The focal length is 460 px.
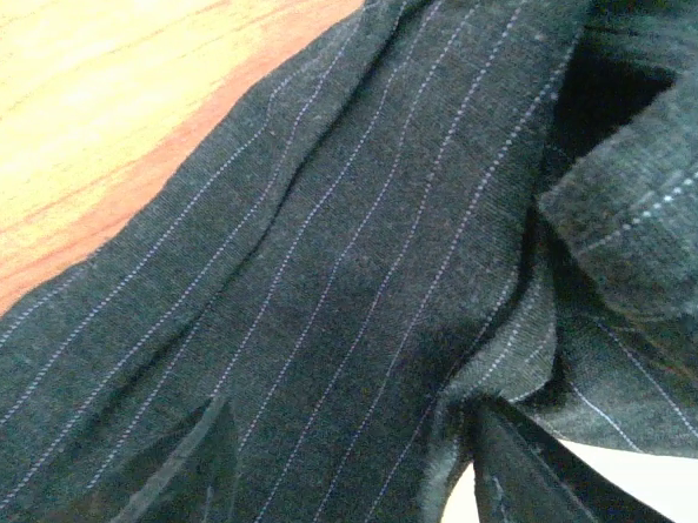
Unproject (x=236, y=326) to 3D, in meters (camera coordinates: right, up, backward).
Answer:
(-0.026, -0.015, -0.106)

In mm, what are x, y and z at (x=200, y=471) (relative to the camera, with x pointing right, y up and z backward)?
(-22, -32, -69)

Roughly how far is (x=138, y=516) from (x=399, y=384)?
0.182ft

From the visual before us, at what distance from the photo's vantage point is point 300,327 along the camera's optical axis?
4.17 inches

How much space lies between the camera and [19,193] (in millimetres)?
111

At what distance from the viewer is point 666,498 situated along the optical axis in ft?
0.425

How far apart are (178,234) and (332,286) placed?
3.8 centimetres

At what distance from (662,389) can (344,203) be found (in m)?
0.073

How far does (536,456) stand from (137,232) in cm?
9.4

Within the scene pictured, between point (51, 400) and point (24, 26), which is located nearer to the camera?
point (51, 400)

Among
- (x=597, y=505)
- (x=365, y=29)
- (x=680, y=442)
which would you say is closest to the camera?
(x=597, y=505)

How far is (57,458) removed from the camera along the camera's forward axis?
0.095 meters

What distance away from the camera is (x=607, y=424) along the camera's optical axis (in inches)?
3.48

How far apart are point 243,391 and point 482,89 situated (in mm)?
81

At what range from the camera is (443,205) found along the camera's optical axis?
93 millimetres

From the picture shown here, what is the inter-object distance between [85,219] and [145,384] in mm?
45

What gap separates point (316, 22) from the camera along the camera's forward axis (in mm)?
135

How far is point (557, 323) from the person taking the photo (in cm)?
8.3

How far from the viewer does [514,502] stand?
6.3 centimetres

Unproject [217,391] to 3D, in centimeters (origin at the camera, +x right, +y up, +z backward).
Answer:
(-2.9, -2.9, -10.3)

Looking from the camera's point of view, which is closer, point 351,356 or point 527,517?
point 527,517

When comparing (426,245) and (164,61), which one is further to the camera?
(164,61)

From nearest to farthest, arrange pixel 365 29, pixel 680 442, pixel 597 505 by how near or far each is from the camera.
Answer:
pixel 597 505 → pixel 680 442 → pixel 365 29
